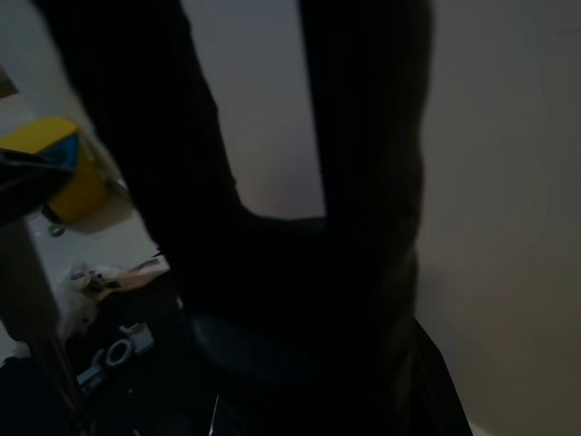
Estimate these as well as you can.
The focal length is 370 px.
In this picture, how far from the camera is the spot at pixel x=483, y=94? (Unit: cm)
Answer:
Its depth is about 26.7 centimetres.
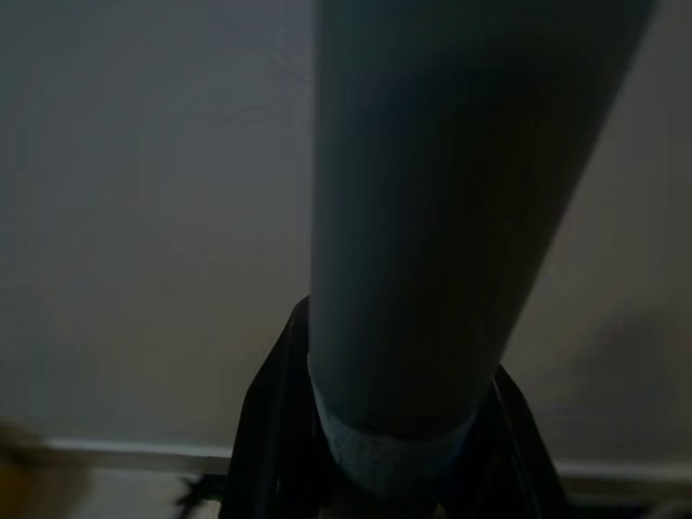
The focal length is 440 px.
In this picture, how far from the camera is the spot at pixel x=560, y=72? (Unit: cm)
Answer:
Its depth is about 3.7 centimetres.
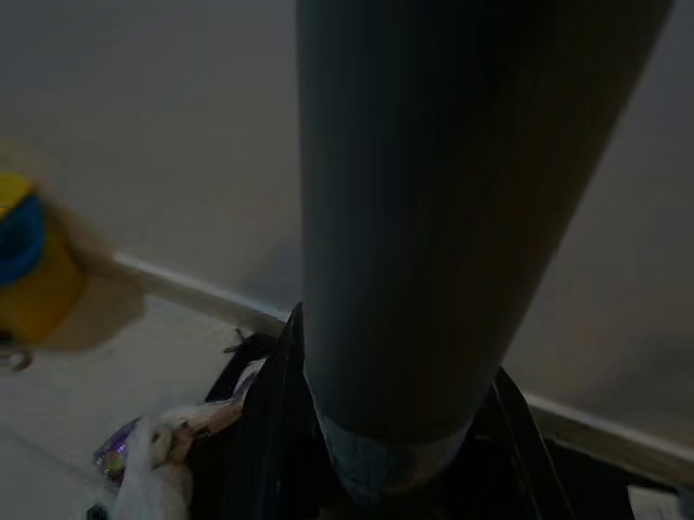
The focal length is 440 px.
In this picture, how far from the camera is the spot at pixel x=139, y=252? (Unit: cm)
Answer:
Its depth is about 80.9 centimetres.
